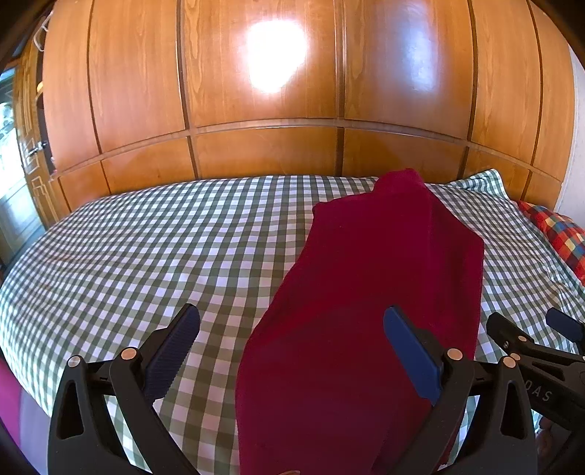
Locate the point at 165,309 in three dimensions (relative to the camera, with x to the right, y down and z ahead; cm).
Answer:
(-14.8, 8.3, 22.7)

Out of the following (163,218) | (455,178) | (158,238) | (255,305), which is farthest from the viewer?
(455,178)

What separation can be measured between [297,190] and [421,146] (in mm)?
369

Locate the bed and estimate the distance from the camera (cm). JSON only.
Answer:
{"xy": [145, 249], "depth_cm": 32.2}

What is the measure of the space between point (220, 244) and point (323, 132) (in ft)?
1.24

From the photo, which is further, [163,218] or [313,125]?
[313,125]

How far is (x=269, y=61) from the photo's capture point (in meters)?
0.42

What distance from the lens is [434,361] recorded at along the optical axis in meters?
0.06

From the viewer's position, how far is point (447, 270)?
242 millimetres

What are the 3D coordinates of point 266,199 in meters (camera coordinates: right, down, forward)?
(-0.050, -0.072, 0.433)

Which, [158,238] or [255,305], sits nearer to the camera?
[255,305]

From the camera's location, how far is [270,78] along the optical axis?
1.457 feet

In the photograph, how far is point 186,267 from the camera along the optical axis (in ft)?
0.94

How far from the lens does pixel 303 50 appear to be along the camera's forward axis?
1.306ft

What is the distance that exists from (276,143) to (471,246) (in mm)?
484

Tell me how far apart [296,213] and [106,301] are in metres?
0.34

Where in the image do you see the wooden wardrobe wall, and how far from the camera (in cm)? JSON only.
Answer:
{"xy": [263, 72], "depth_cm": 43.6}

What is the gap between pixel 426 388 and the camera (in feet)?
0.20

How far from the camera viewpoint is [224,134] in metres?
0.53
